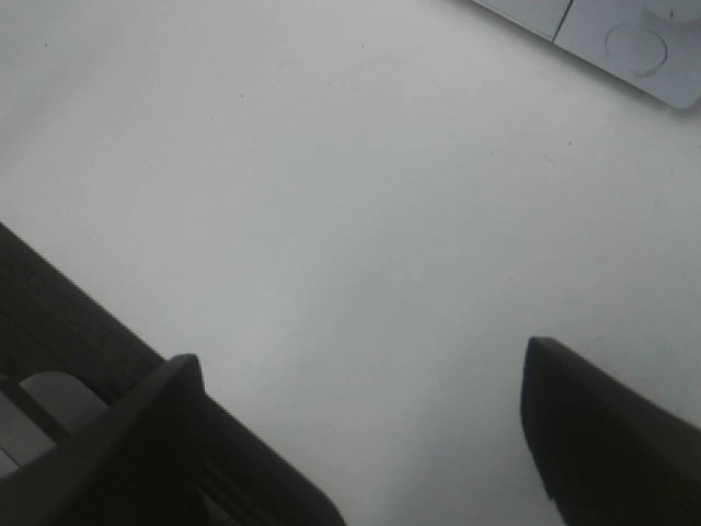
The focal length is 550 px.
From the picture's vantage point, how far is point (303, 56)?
38.7 centimetres

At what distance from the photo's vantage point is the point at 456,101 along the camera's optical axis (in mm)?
373

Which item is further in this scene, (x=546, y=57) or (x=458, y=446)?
(x=546, y=57)

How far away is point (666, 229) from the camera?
13.56 inches

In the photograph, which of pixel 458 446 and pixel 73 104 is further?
pixel 73 104

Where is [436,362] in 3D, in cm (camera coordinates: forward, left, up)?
(32.6, -5.0, -7.1)

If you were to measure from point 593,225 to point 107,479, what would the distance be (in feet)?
1.080

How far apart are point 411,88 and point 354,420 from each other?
221 millimetres

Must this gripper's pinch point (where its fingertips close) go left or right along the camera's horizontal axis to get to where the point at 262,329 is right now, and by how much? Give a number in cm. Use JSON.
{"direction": "left", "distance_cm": 5.5}

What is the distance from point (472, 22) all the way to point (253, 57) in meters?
0.157

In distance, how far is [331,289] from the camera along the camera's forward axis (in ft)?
1.113

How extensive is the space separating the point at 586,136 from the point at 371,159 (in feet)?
0.466

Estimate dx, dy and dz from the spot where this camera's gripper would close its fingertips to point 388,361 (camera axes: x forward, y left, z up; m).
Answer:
(0.208, -0.022, -0.039)

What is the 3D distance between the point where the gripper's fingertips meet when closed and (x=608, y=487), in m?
0.053

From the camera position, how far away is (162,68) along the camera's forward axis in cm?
39.3

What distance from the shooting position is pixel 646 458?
8.2cm

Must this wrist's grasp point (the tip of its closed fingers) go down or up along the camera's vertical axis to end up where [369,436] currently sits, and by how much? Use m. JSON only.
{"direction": "down", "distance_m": 0.081}

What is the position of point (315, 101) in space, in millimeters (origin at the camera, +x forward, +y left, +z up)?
(376, 25, 97)

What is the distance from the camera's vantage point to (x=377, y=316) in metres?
0.334

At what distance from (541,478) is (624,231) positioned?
279 millimetres

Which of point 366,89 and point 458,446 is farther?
point 366,89

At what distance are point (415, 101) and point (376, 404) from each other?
0.200 metres

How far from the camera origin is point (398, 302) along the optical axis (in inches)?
13.23

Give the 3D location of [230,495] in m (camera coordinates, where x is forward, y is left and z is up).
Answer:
(0.308, 0.068, -0.141)

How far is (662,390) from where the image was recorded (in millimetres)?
318
